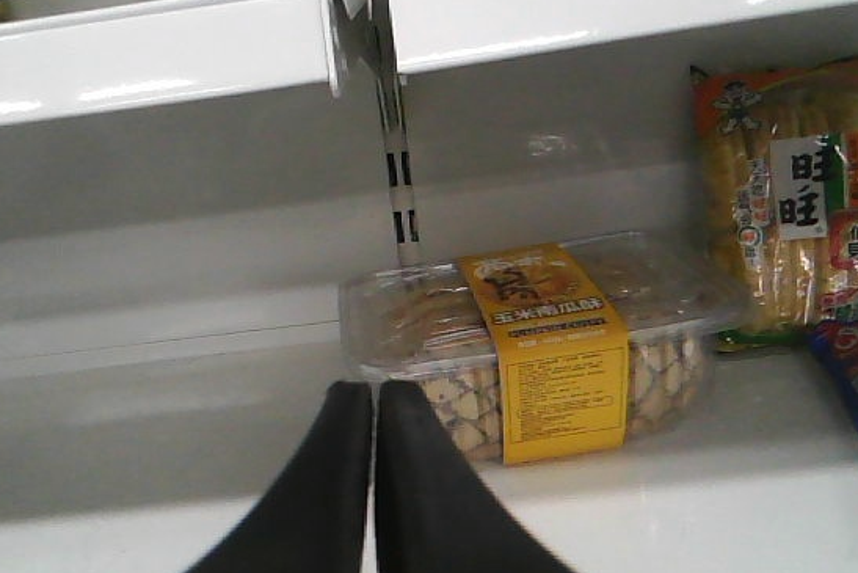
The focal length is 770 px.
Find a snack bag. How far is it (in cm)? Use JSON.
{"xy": [789, 142], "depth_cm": 55.0}
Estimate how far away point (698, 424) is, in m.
0.49
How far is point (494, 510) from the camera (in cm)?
8.2
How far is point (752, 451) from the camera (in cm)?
45.9
